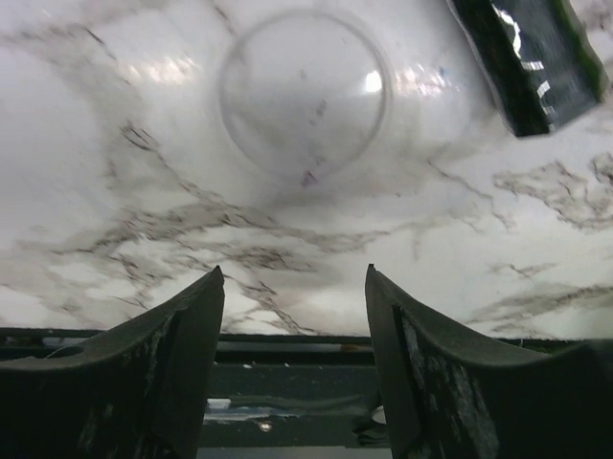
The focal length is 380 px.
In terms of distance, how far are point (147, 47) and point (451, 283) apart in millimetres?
178

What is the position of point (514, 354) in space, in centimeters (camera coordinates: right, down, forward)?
(3.8, 2.3, 6.8)

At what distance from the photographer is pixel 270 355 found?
0.25 metres

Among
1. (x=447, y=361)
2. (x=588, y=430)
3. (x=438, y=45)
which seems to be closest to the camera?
(x=588, y=430)

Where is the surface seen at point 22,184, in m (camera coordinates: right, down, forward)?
(-0.119, -0.020, 0.154)

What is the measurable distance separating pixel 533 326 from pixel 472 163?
0.446 feet

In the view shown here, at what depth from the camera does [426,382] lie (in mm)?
72

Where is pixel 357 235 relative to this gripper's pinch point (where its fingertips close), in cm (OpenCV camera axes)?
(2.9, -1.8, 3.0)

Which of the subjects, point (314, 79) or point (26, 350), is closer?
point (314, 79)

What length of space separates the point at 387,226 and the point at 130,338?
0.12 metres

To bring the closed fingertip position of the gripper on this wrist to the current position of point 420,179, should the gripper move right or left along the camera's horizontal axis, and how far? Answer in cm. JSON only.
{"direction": "right", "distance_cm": 5.4}

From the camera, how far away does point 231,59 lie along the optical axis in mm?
128

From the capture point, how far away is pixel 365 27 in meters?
0.12

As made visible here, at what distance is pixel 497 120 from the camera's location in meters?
0.14

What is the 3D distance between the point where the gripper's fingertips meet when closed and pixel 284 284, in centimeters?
5.1

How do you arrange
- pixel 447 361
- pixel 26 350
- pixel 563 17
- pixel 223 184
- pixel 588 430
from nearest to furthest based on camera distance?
pixel 588 430, pixel 447 361, pixel 563 17, pixel 223 184, pixel 26 350

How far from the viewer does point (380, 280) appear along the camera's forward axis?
0.13 meters

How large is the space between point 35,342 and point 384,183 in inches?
9.00

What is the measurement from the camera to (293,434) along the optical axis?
0.31 m

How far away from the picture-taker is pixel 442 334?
0.277 feet

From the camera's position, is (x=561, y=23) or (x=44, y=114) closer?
(x=561, y=23)

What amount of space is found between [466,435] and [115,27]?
145 mm

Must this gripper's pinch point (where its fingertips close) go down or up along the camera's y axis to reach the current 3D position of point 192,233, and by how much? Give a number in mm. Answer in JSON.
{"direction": "up", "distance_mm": 19}

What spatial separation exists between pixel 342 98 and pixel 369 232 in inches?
2.61

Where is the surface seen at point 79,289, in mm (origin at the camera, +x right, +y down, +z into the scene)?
(-120, 30, 195)

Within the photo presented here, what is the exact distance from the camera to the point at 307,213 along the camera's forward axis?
17.0cm

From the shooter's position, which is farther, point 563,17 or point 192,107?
point 192,107
